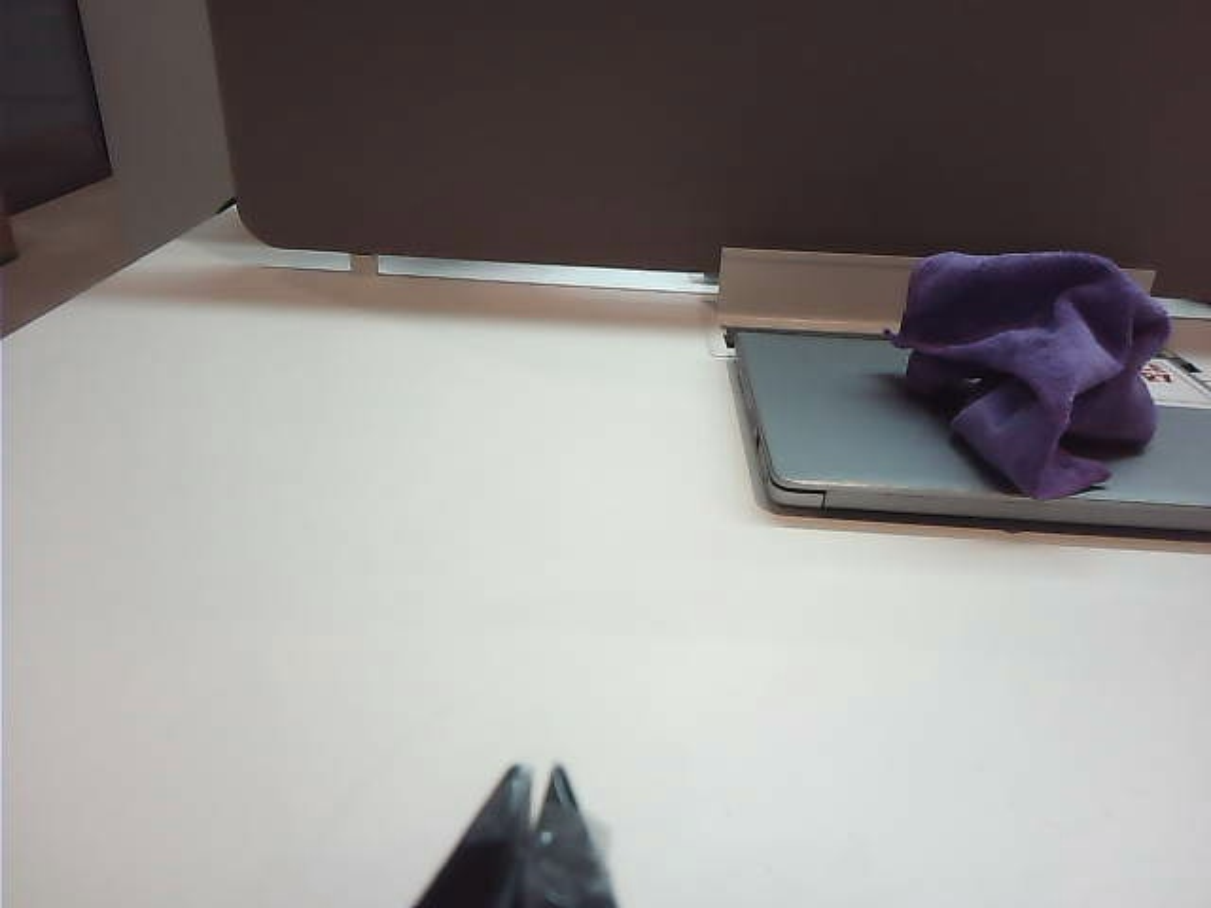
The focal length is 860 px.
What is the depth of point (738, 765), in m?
0.304
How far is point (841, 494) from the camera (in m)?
0.446
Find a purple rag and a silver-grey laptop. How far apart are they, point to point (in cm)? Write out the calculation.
Purple rag: pixel (1041, 335), depth ~ 45.1 cm
Silver-grey laptop: pixel (846, 443), depth ~ 48.5 cm
Difference in the image plane ~ 10.8 cm
Depth difference = 48.5 - 45.1 = 3.4 cm
Total distance = sqrt(difference in the image plane**2 + depth difference**2) = sqrt(10.8**2 + 3.4**2) = 11.3 cm
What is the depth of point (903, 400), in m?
0.545
